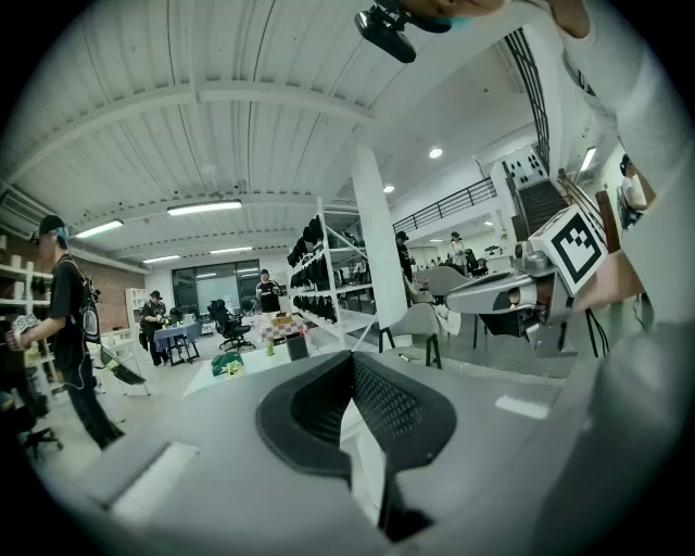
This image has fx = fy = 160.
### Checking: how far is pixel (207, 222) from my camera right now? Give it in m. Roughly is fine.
around 2.8 metres

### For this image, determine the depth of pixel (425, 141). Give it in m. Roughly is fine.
around 3.9 metres

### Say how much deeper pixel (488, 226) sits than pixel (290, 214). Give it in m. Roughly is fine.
around 2.1 metres

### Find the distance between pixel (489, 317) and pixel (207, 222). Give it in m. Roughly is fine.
around 4.3 metres

